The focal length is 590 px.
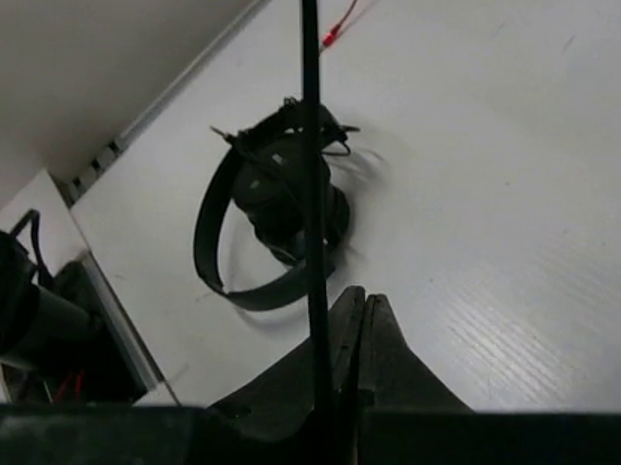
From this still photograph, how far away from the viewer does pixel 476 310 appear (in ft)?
1.11

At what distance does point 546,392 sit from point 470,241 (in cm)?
10.9

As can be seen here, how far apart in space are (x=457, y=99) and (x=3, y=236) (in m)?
0.35

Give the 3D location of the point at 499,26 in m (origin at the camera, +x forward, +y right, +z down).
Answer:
(0.452, 0.150, -0.165)

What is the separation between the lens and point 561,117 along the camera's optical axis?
0.37m

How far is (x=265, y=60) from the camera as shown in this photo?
0.61m

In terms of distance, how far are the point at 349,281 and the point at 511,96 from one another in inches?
6.95

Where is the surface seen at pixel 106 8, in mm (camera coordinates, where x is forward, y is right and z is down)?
(680, -223, -249)

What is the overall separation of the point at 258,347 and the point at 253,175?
0.395 feet

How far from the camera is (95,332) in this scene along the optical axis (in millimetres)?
509

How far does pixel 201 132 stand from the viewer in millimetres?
607

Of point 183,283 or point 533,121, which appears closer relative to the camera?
point 533,121

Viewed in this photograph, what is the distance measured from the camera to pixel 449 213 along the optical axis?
1.269 ft

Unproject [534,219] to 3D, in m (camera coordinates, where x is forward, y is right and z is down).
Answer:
(0.348, 0.138, -0.008)

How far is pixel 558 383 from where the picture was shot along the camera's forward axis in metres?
0.29

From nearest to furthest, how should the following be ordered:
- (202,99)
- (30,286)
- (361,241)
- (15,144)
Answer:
1. (361,241)
2. (30,286)
3. (202,99)
4. (15,144)

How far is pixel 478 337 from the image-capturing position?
0.33 metres

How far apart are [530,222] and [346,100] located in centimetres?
21.7

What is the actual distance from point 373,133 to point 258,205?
0.12 metres

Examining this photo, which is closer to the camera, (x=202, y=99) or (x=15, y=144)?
(x=202, y=99)

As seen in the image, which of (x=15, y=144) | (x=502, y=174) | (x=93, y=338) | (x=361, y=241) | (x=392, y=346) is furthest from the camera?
(x=15, y=144)

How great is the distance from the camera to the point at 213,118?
608 mm

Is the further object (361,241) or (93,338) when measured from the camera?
(93,338)
